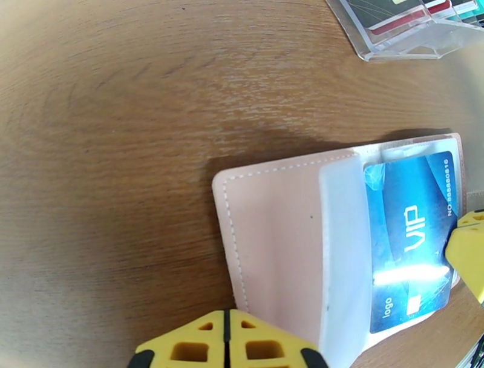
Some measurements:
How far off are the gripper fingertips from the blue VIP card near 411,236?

8 centimetres.

